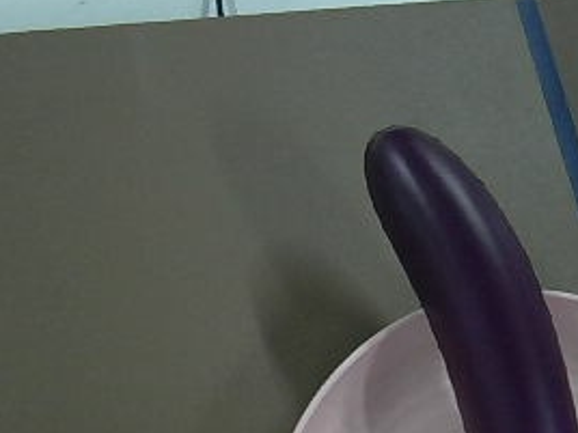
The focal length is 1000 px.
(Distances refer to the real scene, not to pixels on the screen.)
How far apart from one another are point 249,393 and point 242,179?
9.4 cm

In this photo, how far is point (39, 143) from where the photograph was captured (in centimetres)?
42.2

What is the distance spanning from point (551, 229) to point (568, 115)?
0.198 feet

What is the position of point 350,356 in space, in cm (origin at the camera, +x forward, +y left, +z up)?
(37.9, -2.3, -5.3)

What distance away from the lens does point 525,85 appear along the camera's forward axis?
0.482 metres

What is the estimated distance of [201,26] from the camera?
0.458m

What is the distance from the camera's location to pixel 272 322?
412mm

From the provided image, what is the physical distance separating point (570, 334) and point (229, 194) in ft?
0.507

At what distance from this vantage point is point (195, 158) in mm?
433

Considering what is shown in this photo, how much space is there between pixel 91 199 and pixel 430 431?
169 millimetres

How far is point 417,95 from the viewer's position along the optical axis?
0.467 metres

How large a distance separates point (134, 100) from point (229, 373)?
12.7 centimetres

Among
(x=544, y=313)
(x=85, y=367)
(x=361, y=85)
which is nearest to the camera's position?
(x=544, y=313)

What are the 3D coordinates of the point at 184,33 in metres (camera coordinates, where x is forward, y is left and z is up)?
(0.455, 0.046, 0.081)

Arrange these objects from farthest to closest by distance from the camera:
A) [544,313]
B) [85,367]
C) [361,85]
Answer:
1. [361,85]
2. [85,367]
3. [544,313]

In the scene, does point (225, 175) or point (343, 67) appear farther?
point (343, 67)

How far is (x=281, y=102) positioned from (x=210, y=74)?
0.034 metres

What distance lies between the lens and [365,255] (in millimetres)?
432

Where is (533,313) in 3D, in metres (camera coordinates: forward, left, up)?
(0.349, -0.085, -0.034)

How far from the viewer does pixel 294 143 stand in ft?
1.462

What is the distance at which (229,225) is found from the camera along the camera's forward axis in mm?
425

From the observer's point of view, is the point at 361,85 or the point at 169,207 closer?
the point at 169,207
